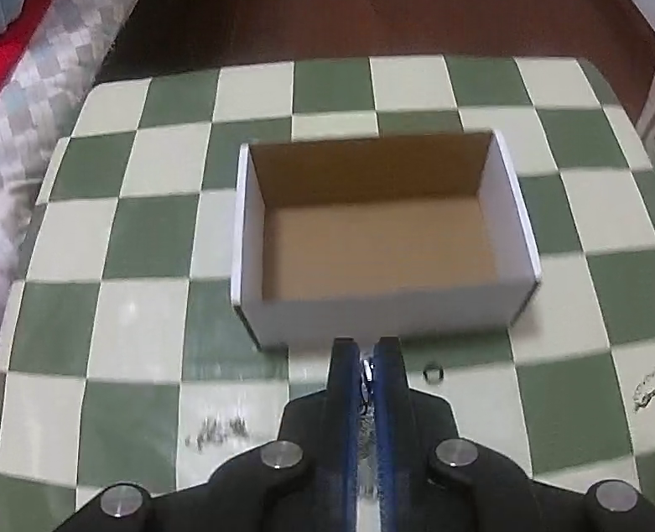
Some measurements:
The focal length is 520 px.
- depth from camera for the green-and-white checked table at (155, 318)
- 14.6 inches
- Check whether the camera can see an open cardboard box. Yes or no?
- yes
